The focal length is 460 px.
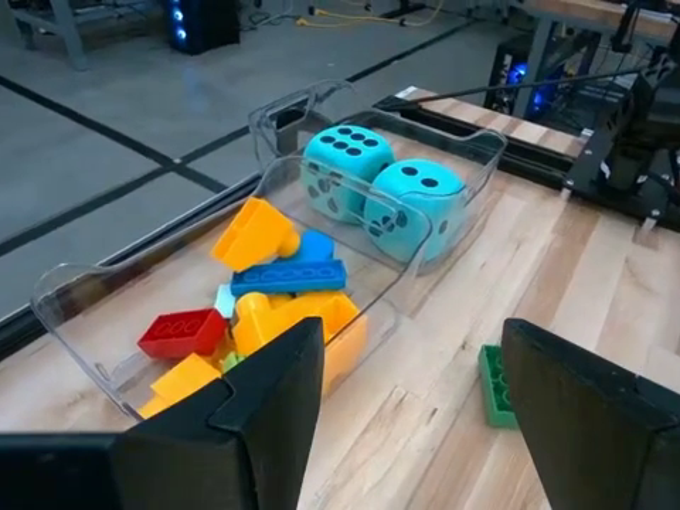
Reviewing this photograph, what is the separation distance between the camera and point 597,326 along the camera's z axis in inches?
16.77

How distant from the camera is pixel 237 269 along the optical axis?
1.317ft

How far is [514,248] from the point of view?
1.691 ft

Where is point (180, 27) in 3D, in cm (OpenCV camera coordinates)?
(-115.6, -166.3, 345.0)

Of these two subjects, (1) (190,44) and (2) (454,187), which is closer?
(2) (454,187)

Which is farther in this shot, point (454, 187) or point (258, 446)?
point (454, 187)

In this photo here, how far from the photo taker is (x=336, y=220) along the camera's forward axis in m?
0.531

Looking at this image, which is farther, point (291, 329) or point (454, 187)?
point (454, 187)

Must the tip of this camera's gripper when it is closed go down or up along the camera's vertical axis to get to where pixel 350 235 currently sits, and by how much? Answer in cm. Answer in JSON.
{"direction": "up", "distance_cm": 4.2}

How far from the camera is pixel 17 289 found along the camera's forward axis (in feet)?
5.502

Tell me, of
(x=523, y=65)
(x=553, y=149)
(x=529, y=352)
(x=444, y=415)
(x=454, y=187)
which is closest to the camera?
(x=529, y=352)

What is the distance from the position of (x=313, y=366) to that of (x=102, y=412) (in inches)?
13.07

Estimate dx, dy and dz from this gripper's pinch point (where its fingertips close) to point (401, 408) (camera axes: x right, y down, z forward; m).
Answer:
(0.030, 0.102, 0.253)

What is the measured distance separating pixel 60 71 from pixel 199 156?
1.550 m

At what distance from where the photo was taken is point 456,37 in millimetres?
4172

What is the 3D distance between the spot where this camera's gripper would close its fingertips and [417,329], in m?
0.323

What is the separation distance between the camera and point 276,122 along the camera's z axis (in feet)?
1.913

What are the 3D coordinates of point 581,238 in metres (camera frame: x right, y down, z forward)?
(0.292, -0.020, 0.532)

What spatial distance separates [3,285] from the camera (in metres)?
1.688

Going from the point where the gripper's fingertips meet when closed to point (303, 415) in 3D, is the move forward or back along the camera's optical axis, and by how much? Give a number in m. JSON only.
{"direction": "back", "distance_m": 0.023}

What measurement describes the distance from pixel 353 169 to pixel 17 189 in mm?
2205

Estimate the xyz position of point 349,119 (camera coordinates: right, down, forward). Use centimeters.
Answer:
(1.5, -19.8, 67.6)

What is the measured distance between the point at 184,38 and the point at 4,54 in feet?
3.921

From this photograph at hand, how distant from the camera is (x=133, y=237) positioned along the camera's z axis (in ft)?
6.238

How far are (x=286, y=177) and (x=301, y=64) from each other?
3.205 metres

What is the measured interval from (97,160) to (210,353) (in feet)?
7.629

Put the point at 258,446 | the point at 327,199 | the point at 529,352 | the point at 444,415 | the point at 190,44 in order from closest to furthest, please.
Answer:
the point at 258,446 < the point at 529,352 < the point at 444,415 < the point at 327,199 < the point at 190,44
